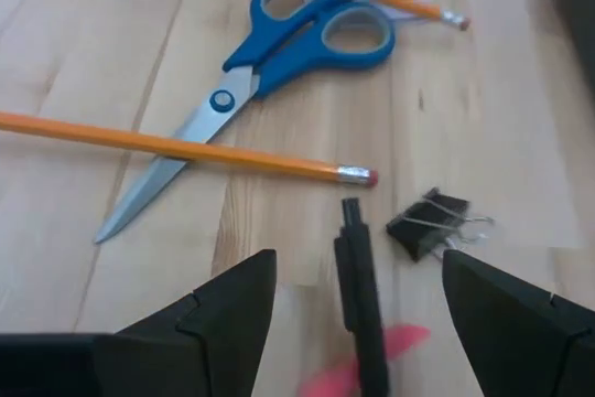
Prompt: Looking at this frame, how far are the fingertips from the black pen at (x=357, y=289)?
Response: 1.1 cm

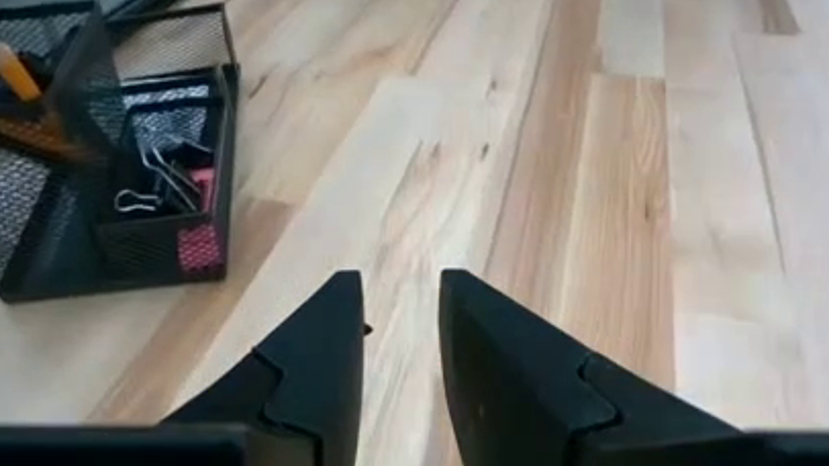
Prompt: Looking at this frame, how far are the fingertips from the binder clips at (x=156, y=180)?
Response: 25.3 cm

